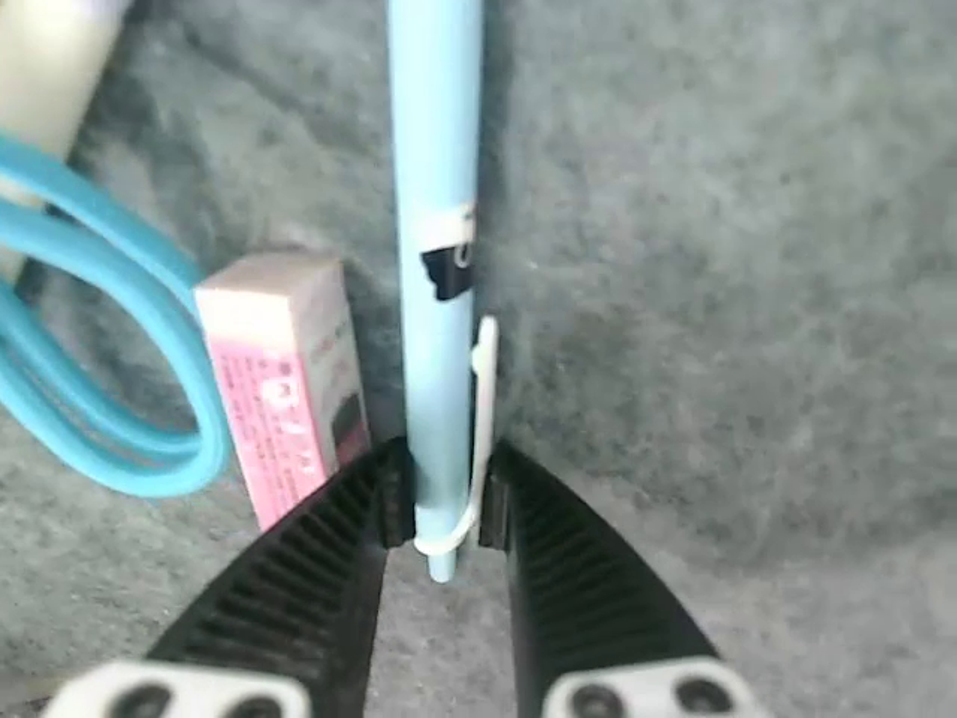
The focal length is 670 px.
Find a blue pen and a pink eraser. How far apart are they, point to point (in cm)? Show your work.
Blue pen: pixel (434, 180), depth ~ 8.4 cm
Pink eraser: pixel (284, 382), depth ~ 9.8 cm
Gap in the image plane ~ 3.4 cm
Depth gap = 9.8 - 8.4 = 1.4 cm
Distance = sqrt(gap in the image plane**2 + depth gap**2) = sqrt(3.4**2 + 1.4**2) = 3.7 cm
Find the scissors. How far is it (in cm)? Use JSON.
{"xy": [90, 240], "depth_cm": 9.5}
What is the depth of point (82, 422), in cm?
12.5
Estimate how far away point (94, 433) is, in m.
0.127
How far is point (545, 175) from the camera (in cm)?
9.5
